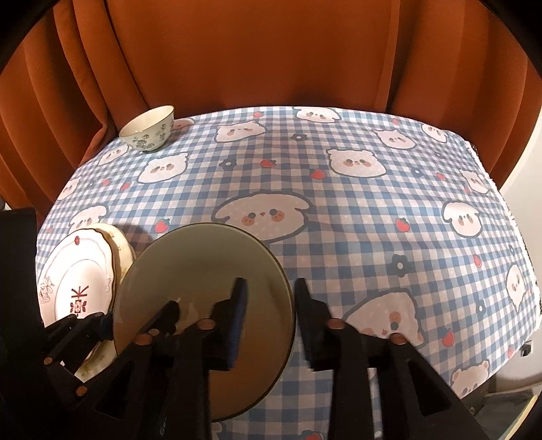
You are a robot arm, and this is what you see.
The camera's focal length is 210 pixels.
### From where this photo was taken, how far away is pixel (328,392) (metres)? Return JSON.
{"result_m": 0.142}

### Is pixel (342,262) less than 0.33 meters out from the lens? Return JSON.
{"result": true}

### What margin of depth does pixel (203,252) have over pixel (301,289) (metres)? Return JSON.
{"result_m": 0.028}

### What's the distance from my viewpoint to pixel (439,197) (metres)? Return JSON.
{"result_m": 0.265}

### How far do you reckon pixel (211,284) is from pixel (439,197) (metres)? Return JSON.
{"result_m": 0.366}

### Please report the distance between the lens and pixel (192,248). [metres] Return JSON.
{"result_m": 0.128}

